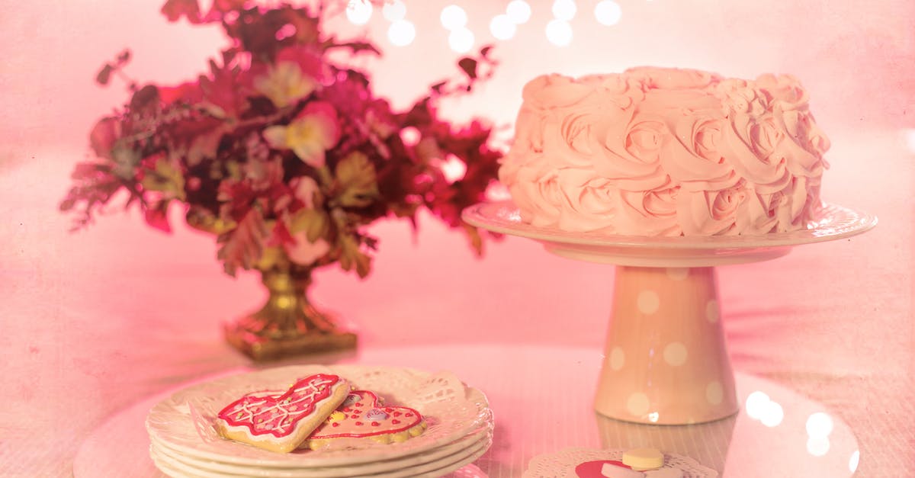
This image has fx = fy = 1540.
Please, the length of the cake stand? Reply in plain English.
Estimated 297 mm.

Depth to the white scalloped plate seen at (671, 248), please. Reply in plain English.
Estimated at 1046 mm.

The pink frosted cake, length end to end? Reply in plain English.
Around 213 mm long.

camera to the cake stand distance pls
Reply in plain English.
The camera is 1131 mm from the cake stand.

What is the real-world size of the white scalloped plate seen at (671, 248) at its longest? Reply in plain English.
282 mm, roughly.

